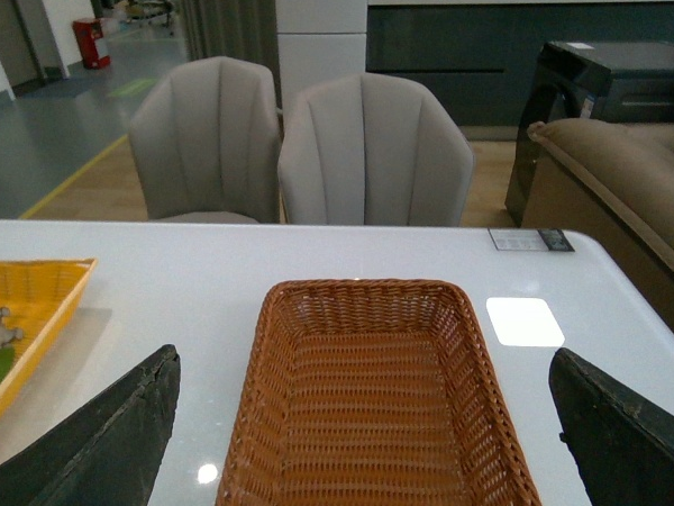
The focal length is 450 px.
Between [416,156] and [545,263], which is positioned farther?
[416,156]

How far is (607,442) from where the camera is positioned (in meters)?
0.08

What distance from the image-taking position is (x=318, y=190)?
1114mm

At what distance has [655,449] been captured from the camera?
7.2 cm

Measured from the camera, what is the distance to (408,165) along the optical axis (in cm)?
110.7

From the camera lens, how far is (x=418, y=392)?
489mm

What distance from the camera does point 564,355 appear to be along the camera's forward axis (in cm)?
9.6

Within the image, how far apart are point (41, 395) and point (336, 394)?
0.34m

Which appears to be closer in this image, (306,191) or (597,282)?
(597,282)

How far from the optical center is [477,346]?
47.0 centimetres

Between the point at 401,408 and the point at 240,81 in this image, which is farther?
the point at 240,81

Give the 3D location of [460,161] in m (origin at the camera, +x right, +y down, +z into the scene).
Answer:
(0.276, -0.206, 1.014)

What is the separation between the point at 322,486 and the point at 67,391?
31.7 centimetres

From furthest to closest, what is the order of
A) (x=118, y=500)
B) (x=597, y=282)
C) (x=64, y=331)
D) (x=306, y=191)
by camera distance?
(x=306, y=191), (x=597, y=282), (x=64, y=331), (x=118, y=500)

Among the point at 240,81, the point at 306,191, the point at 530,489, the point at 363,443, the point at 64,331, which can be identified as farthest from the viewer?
the point at 240,81

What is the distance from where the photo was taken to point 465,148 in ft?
3.33

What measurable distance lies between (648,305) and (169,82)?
1.30 metres

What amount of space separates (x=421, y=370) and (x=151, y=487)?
1.505ft

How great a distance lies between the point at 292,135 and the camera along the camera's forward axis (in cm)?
104.8

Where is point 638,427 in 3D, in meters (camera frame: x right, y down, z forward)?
(0.050, 0.029, 0.075)

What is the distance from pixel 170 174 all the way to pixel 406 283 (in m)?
1.07

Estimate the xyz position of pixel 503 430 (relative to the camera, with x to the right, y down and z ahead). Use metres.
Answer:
(0.145, 0.155, 0.389)

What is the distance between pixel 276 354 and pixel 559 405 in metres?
0.42
